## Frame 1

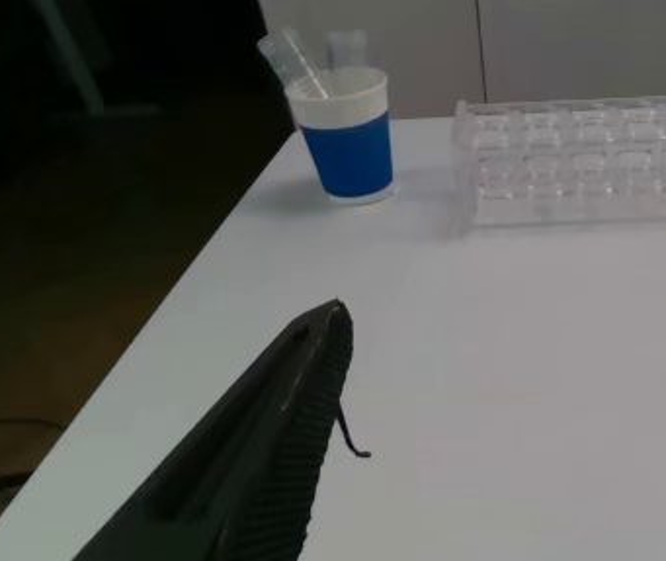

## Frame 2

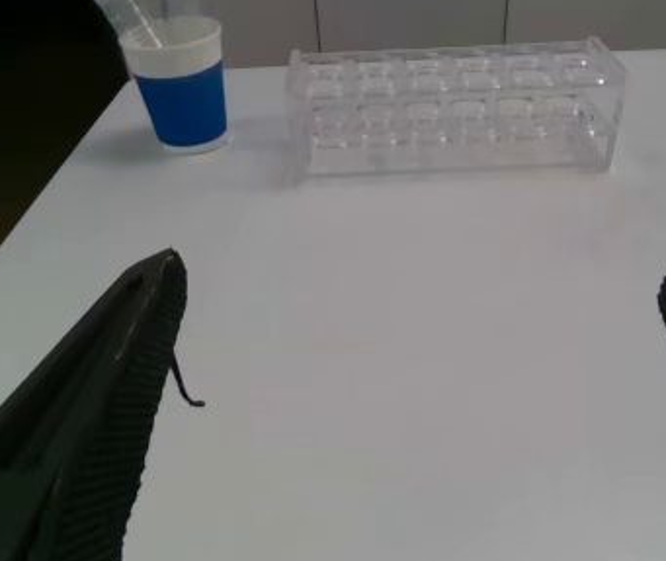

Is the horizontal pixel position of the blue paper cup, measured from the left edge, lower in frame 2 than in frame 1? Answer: yes
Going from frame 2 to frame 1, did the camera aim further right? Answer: no
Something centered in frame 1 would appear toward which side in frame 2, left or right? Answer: left
